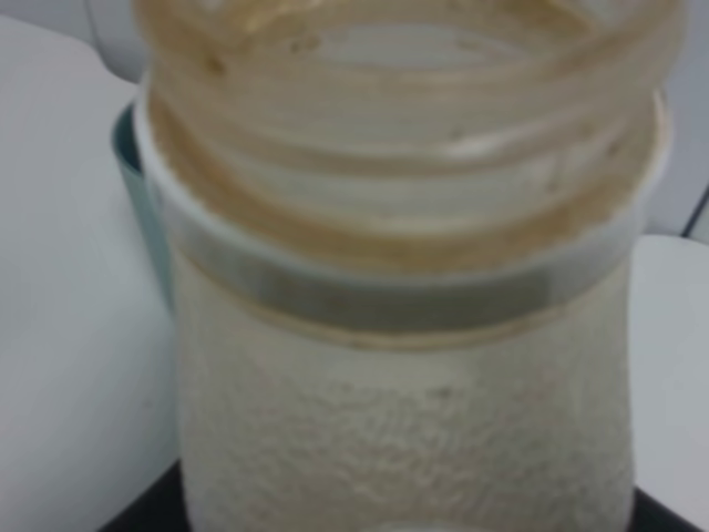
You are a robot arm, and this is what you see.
How much further from the camera does the surface at (90,272) appear to be than the surface at (111,452)? No need to be exact. Spell it out.
sixty-five millimetres

I'm checking: the surface at (72,502) further than 440 millimetres from the camera?
no

Depth reading at the surface at (139,334)? No need to be exact. Spell it out.
two hundred eighty-nine millimetres

Let me check the distance from the surface at (65,463) to the surface at (72,502). No need to be exact. Spell it out.
fifteen millimetres

Distance of the surface at (65,463) from the lens? No need to be exact. Spell it out.
two hundred forty-seven millimetres

Could you estimate how far the surface at (133,356) is from the camera? No need to be exact. Spell it out.
two hundred eighty-one millimetres

Is the surface at (65,344) less than 100 millimetres away from where the picture was taken?
no

